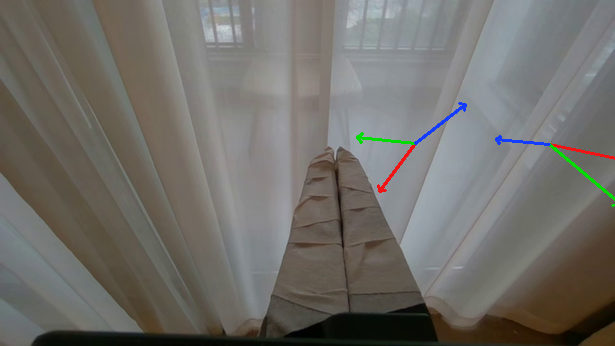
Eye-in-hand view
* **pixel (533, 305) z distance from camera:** 102 centimetres
